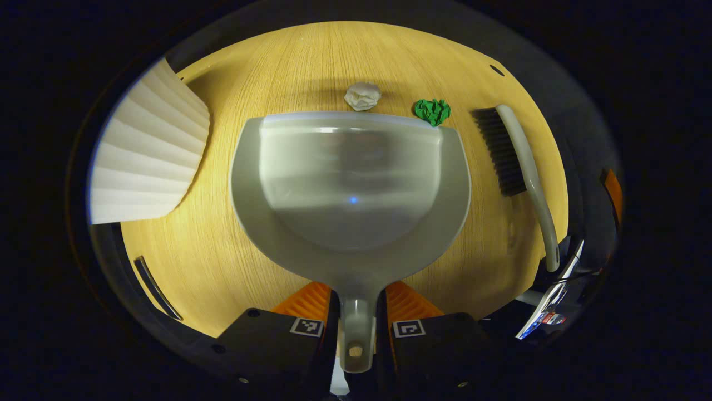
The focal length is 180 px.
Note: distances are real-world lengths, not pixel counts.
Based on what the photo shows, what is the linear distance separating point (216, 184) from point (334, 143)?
0.486 feet

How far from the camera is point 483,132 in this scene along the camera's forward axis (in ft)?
0.656

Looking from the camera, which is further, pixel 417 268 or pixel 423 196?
pixel 423 196

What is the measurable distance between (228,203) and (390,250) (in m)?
0.181

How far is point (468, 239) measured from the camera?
0.628 ft

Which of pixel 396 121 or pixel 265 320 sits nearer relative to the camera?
pixel 265 320

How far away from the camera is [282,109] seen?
0.170 meters

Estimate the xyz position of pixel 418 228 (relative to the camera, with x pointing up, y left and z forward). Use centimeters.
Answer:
(-2.8, -6.2, 16.5)

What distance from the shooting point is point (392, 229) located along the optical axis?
0.168 metres

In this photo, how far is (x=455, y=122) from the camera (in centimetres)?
19.3

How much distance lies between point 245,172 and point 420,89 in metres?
0.247

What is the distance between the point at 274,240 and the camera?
0.134 meters

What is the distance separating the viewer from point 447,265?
0.187 meters

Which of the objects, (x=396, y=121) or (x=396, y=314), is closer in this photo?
(x=396, y=314)

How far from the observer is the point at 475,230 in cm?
19.3

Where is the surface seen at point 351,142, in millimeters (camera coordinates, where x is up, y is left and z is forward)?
(68, 3, 168)

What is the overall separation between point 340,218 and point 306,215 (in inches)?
1.24

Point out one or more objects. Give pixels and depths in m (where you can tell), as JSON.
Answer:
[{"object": "garbage bin", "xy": [148, 150]}, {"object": "desktop", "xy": [311, 60]}, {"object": "crumpled white paper wad", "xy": [362, 96], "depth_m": 0.160}, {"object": "broom", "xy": [525, 167]}, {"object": "dustpan", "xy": [350, 189], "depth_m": 0.168}, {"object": "crinkled green scrap", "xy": [433, 111], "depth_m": 0.173}]
